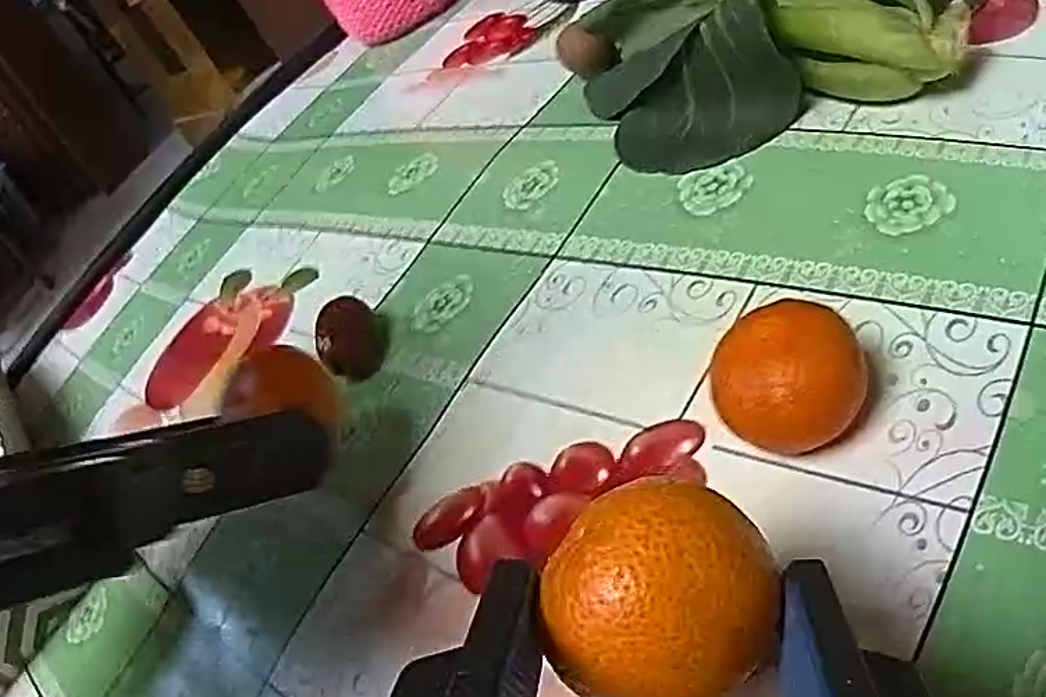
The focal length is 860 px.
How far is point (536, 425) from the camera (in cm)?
20.9
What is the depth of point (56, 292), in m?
2.743
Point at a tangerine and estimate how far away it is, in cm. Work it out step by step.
Pixel: (662, 596)
Opposite edges: (540, 598), (779, 598)
Span in pixels = 779 - 540 = 239 px
True span ≈ 3.2 cm
Depth = focal length · true span / span in pixels = 860 · 3.2 / 239 = 11.5 cm
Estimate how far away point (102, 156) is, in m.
3.165
